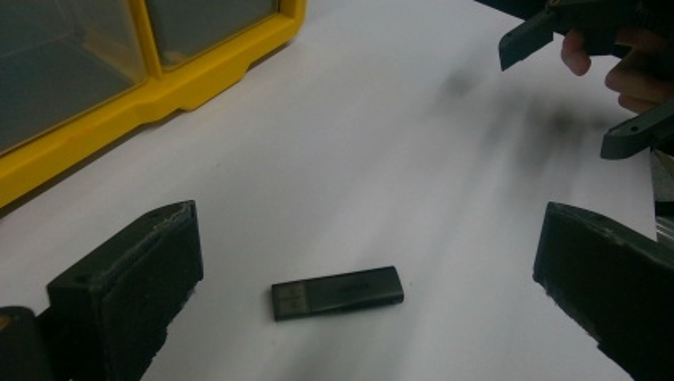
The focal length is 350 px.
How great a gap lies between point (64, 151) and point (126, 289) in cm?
14.7

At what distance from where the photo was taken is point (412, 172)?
0.232 m

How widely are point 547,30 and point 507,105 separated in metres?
0.075

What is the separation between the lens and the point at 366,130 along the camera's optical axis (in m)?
0.248

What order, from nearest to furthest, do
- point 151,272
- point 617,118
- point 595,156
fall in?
1. point 151,272
2. point 595,156
3. point 617,118

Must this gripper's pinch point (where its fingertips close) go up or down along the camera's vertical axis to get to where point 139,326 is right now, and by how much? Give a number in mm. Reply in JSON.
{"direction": "down", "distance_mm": 18}

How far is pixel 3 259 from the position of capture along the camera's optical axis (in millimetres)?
152

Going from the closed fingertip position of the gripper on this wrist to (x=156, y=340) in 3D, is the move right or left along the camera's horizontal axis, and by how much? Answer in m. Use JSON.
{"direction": "left", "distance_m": 0.047}

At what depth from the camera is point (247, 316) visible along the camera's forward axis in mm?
157

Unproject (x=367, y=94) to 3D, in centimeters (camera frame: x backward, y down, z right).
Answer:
(-27.5, -7.7, 2.4)

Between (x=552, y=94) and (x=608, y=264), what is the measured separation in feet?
1.026

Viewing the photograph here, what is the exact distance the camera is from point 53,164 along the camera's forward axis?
0.539ft

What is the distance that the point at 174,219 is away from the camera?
77mm

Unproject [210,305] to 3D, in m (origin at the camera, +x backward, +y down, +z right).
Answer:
(-0.157, 0.053, -0.058)

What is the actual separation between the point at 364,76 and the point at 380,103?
0.035m

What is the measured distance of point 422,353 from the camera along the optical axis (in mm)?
161

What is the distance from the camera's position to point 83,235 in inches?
6.49

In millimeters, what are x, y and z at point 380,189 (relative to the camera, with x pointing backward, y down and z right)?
(-217, -1, 27)

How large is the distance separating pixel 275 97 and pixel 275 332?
6.54 inches

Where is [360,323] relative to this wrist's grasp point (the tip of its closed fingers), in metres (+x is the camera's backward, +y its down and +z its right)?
(-0.051, 0.056, 0.001)

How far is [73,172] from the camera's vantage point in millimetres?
184

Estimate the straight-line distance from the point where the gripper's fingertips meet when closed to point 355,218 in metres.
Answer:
0.088

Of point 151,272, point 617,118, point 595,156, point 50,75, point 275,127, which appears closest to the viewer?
point 151,272

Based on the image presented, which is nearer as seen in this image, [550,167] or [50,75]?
[50,75]

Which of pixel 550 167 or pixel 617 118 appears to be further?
pixel 617 118

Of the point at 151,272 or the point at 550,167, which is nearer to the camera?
the point at 151,272

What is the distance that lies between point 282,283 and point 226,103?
0.461 ft
